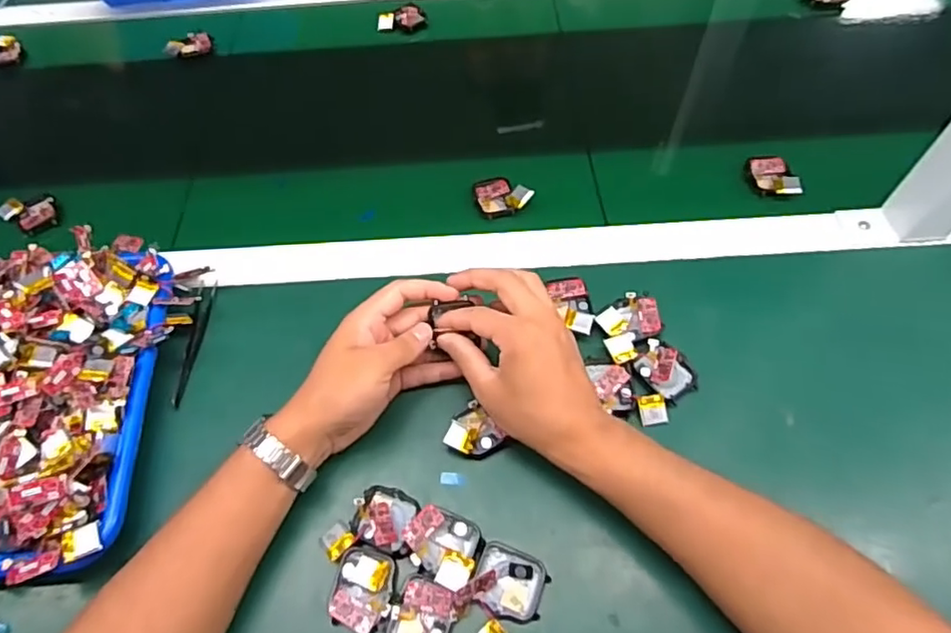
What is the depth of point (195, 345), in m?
0.504
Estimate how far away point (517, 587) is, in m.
0.388
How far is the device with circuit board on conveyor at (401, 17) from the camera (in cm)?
75.5
